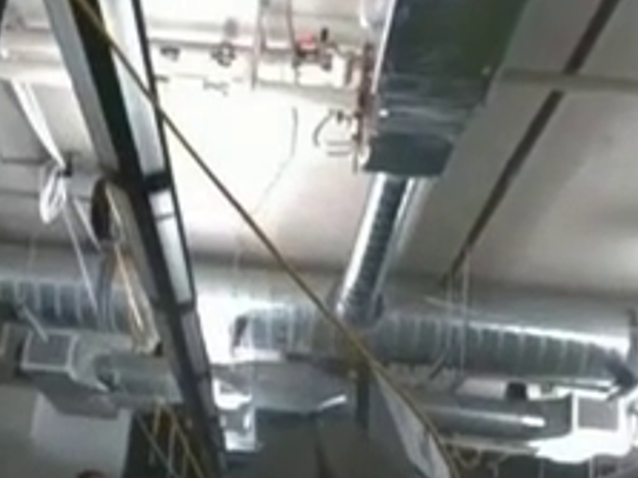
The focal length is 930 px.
Between the point at (370, 221) and the point at (244, 78), which is nearer the lens? the point at (244, 78)
What distance separates the point at (290, 153) from the camera? A rough figure will do. 12 ft
For this image, determine the depth of the point at (35, 233). A rough figure will do. 16 ft
How much distance separates the camera from the point at (170, 218)? A rough figure will do. 10 ft
